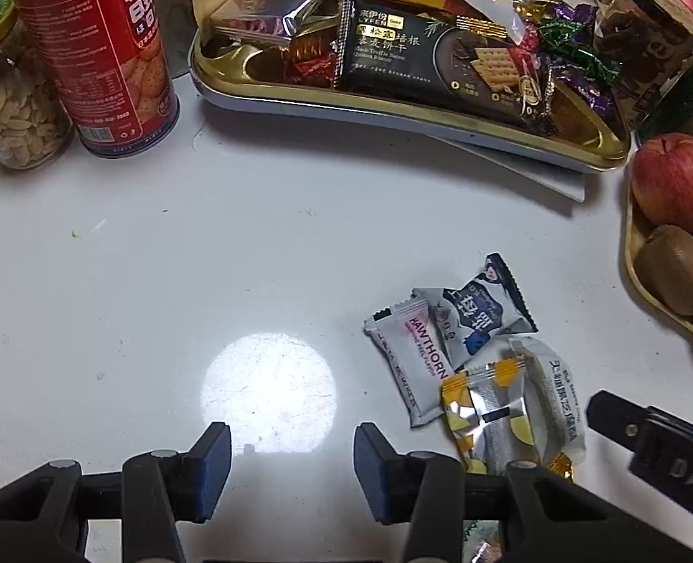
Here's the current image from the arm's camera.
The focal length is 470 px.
Would you say the spot at 450,480 lies more than 2 inches from where the camera is? True or false? -> true
What's the distance to the spot at 457,249 from the camera position in inches? Roughly is fine. -> about 11 inches
the depth at the spot at 449,73 in inches? Roughly is fine. -> about 10 inches
From where this photo was taken, how far away is the spot at 480,393 in inches? Roughly is fine. -> about 9 inches
does the camera sit more than 6.6 inches from the spot at 561,432
True or false? -> true
